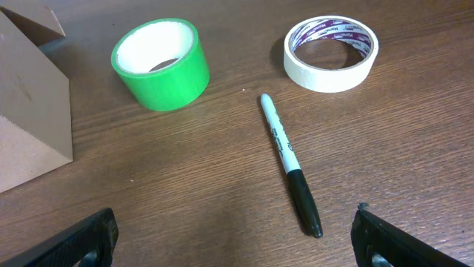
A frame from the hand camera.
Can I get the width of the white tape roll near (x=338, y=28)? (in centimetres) 8.4cm
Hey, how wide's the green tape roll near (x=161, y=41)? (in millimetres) 80mm
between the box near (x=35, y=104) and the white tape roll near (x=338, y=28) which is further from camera the white tape roll
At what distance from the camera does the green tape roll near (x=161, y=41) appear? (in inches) 10.8in
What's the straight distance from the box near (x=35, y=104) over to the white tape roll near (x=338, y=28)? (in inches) 12.4in
